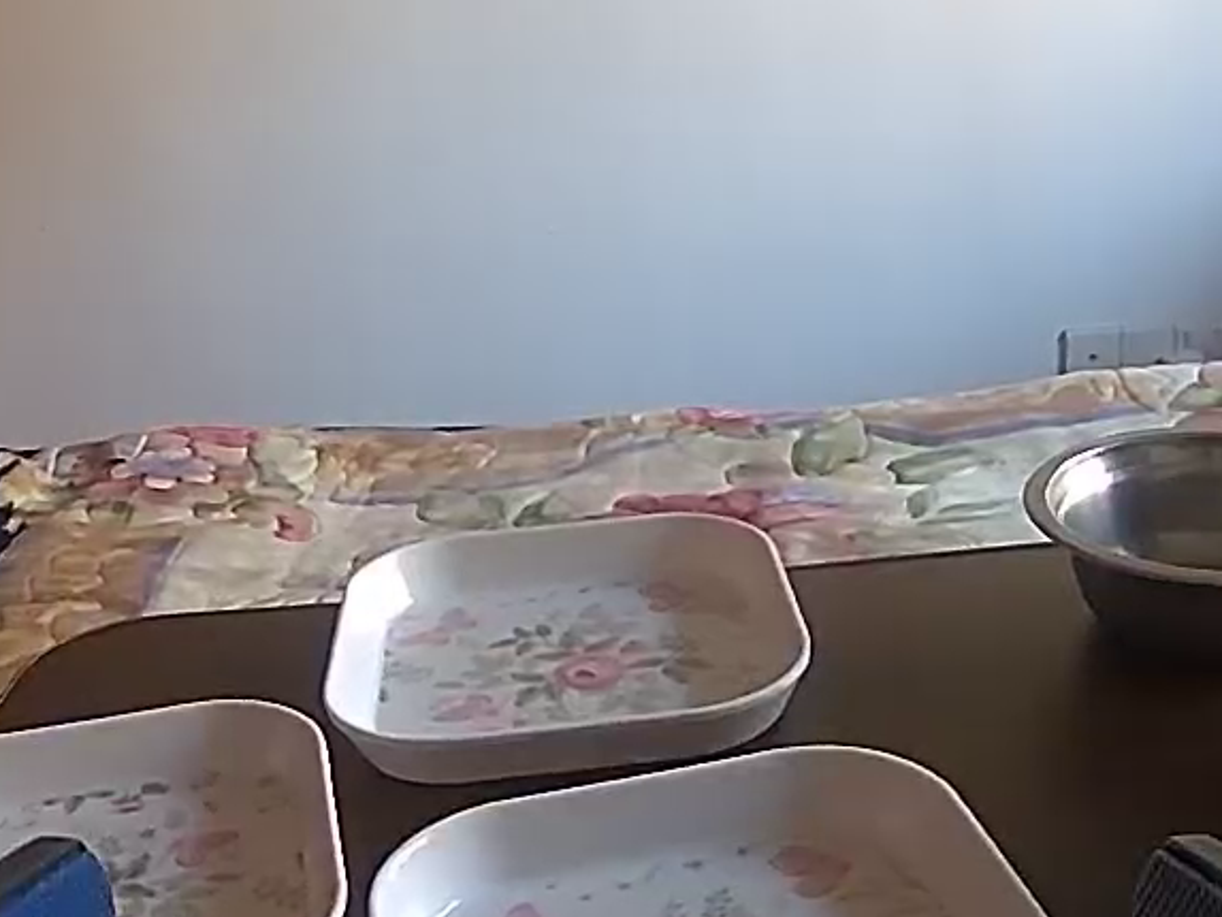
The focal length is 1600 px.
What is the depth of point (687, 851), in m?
0.406
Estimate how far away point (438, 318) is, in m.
2.239
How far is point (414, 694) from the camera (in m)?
0.502
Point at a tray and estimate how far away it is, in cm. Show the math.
Position in the image: (485, 657)
Edges: (326, 674), (803, 621)
Apparent span = √((803 - 326)² + (674 - 621)²) = 480 px
True span ≈ 15.1 cm
Distance = focal length · true span / apparent span = 1600 · 15.1 / 480 = 50.3 cm
